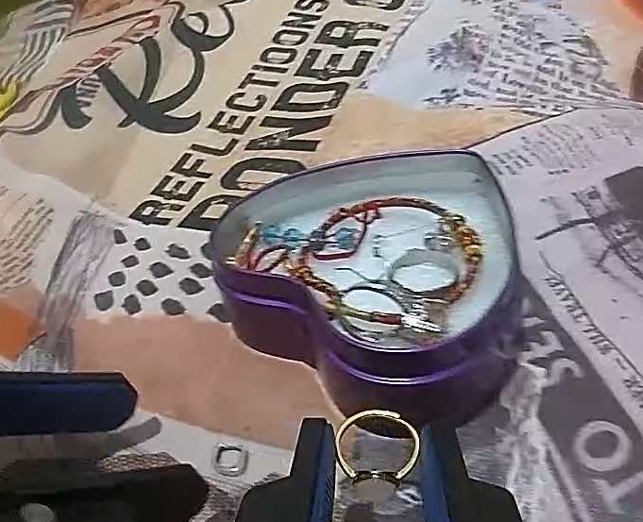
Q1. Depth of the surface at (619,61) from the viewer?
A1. 33.0 cm.

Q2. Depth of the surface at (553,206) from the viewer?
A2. 22.1 cm.

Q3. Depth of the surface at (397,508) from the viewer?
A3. 14.2 cm.

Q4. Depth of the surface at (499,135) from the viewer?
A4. 26.5 cm.

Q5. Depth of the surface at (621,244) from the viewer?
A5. 20.1 cm.

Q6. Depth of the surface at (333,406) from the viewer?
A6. 17.0 cm.

